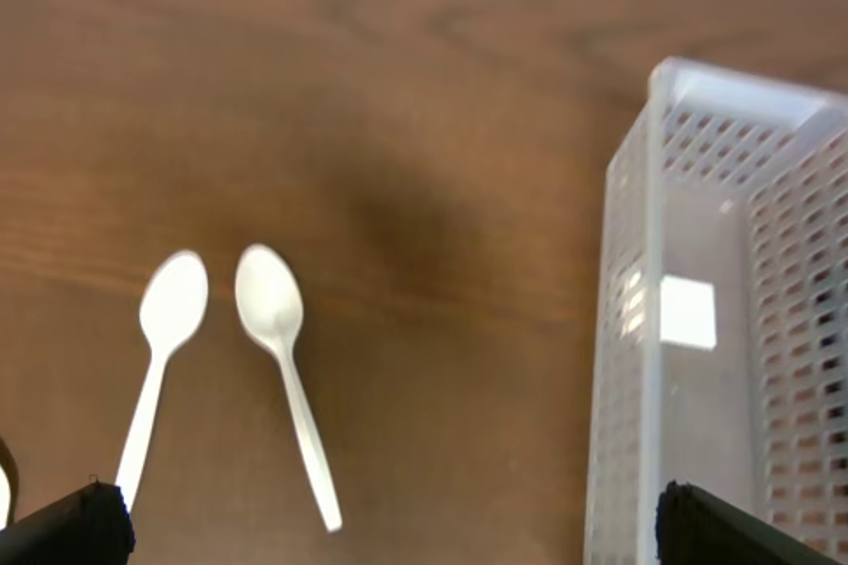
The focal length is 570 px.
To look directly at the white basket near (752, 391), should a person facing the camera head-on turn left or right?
left
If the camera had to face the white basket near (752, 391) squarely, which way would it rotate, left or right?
right
